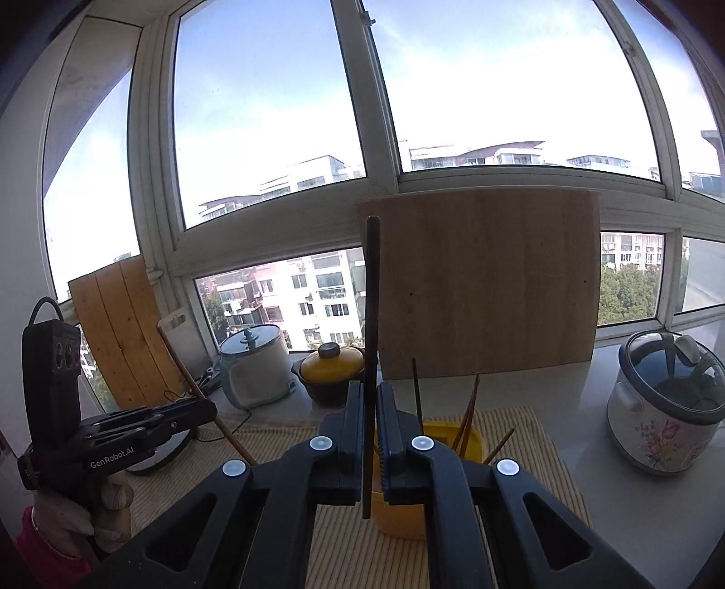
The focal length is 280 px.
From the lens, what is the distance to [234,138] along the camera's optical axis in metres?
0.582

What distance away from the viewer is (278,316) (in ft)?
2.623

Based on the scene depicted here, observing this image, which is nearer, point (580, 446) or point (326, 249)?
point (580, 446)

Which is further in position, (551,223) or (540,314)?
(540,314)

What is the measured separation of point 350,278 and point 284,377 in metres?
0.299

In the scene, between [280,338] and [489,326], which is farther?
[280,338]

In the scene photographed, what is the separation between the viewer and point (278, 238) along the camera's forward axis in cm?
63.4

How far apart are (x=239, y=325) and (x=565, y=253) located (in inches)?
36.80

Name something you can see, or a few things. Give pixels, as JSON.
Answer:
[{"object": "yellow container", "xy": [453, 442]}, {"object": "black chopstick", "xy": [372, 308]}]

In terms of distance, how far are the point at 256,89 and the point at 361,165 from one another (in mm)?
386

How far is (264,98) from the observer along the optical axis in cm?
52.5

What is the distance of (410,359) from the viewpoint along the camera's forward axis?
25.04 inches

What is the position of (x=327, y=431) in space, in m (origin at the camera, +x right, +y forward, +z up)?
(-0.013, 0.088, -0.040)

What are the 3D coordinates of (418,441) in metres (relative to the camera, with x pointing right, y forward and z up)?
(0.017, 0.080, -0.040)

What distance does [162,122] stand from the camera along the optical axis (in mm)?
545

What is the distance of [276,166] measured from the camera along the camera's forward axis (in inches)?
23.57

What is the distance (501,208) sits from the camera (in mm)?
486

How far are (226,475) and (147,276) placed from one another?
84.7 cm
